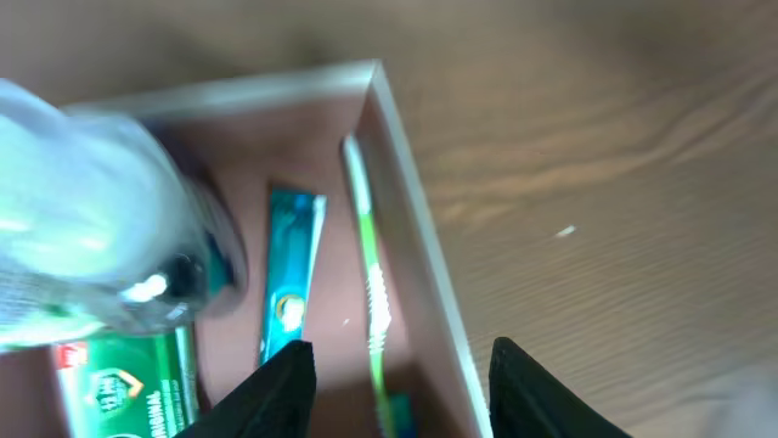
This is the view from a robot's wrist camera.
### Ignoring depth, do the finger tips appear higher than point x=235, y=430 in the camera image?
Yes

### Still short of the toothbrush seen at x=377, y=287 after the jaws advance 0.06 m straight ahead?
Yes

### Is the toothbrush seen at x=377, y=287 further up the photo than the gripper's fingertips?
Yes

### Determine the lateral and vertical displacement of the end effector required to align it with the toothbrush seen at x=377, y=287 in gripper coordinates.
0.009 m left and 0.074 m down

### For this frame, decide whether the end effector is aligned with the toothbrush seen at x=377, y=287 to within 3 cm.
No

